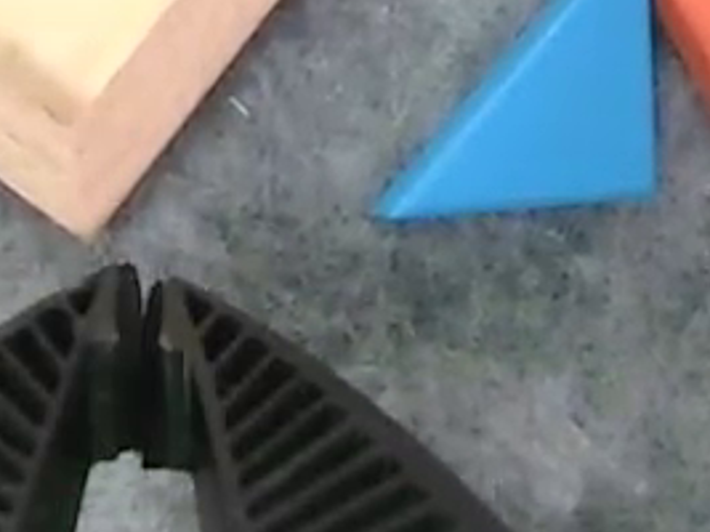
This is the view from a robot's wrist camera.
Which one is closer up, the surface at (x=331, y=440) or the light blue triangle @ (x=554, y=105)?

The surface at (x=331, y=440)

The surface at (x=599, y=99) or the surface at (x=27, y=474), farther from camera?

The surface at (x=599, y=99)

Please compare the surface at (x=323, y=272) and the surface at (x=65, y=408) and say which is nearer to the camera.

The surface at (x=65, y=408)

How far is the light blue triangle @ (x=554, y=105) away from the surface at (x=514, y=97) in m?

~0.005 m

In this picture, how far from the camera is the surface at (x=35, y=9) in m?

~0.142 m

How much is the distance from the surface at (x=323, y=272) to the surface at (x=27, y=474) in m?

~0.065 m

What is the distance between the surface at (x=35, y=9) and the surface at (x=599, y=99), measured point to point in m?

~0.070 m

